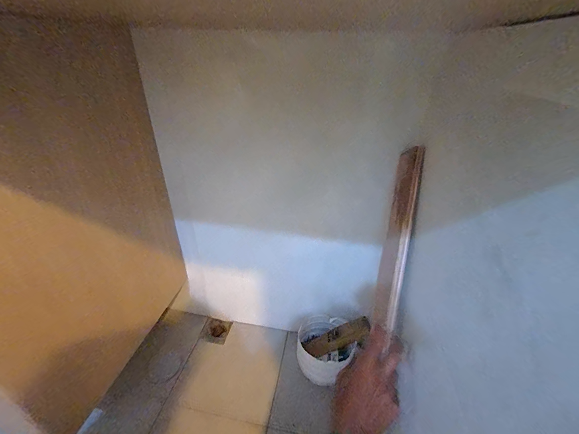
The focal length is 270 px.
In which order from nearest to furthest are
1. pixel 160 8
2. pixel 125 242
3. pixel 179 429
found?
pixel 160 8 → pixel 125 242 → pixel 179 429

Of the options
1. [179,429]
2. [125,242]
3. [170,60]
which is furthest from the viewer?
[179,429]

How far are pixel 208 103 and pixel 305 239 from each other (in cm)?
47.0

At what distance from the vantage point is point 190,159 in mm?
765

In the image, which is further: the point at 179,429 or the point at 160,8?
the point at 179,429

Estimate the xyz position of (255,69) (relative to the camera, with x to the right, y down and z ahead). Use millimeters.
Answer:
(-82, -353, 636)

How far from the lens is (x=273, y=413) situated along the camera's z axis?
0.76 metres

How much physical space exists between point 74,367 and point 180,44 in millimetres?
744

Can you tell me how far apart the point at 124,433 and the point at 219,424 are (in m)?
0.24

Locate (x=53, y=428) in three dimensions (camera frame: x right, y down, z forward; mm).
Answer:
(-510, 457, 577)

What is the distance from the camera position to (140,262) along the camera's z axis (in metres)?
0.70

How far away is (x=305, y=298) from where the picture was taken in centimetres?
91.8

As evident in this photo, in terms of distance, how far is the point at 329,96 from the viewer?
687 millimetres

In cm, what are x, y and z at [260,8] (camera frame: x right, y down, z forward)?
(-5.8, -41.5, 53.1)

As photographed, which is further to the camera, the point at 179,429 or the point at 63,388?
the point at 179,429

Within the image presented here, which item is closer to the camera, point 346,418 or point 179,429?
point 346,418

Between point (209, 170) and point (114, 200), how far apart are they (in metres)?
0.27

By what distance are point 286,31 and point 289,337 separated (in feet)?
2.91

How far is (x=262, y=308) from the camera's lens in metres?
0.97

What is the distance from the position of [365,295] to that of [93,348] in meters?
0.72

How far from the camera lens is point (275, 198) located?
835 millimetres

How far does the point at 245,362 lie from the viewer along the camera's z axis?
0.89m

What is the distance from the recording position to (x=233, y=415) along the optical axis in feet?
2.49
